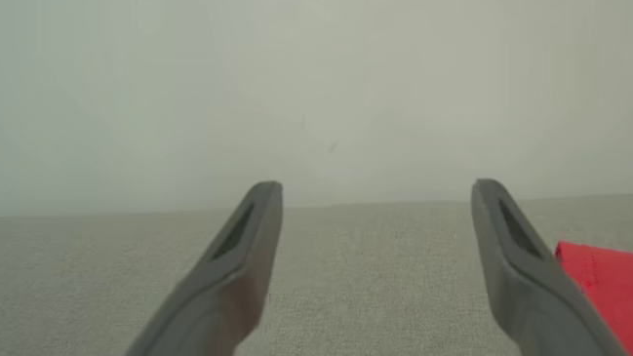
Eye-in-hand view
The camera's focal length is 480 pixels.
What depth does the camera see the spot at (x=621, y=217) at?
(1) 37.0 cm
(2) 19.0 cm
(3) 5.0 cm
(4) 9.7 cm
1
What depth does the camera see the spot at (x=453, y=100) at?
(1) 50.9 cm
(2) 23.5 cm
1
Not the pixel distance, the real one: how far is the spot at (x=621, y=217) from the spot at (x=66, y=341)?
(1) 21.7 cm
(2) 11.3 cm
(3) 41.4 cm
3
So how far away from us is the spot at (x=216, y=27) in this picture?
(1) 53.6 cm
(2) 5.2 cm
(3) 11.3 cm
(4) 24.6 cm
1
